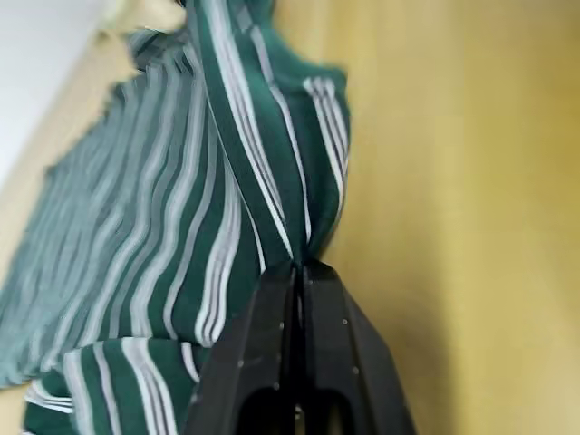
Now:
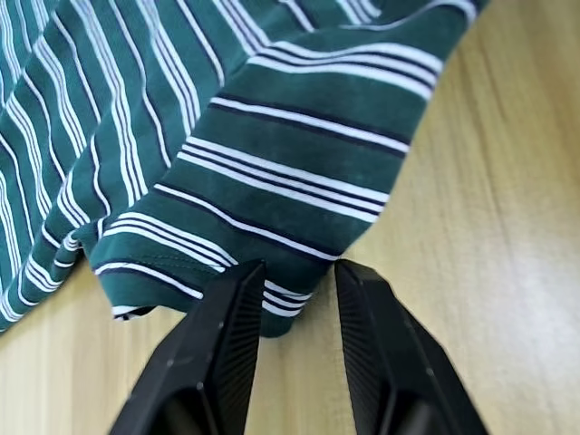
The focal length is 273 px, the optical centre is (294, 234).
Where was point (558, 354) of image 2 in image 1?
out of view
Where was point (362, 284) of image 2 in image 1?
on the gripper
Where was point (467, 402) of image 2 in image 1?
on the gripper
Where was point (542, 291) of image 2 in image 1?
out of view
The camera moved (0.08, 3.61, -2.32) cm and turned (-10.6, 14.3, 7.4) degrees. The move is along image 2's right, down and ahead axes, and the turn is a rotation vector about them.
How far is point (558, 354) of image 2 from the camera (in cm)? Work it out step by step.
Match in image 1: out of view, so can't triangulate
Depth ≈ 7.8 cm
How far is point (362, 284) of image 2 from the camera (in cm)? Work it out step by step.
Match in image 1: it moves with the camera, so can't triangulate
Depth ≈ 7.2 cm
